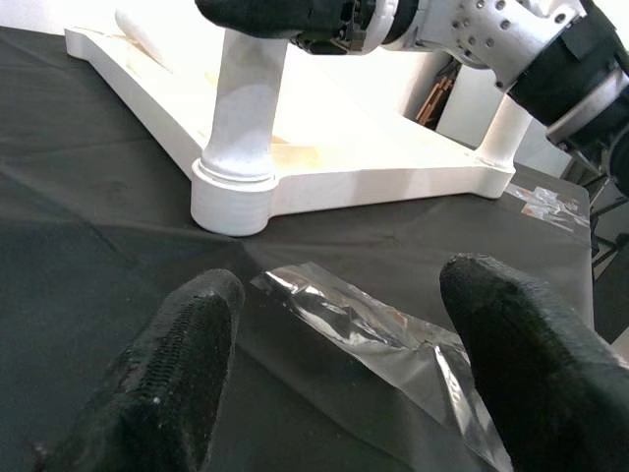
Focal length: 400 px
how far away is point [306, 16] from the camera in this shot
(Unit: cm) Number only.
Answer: 19.8
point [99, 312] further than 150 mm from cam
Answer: yes
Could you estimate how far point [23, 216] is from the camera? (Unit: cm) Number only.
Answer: 24.1
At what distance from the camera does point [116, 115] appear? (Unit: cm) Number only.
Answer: 41.5
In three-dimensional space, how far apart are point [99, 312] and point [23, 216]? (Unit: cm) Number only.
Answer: 10.0
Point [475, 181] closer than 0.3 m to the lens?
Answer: no
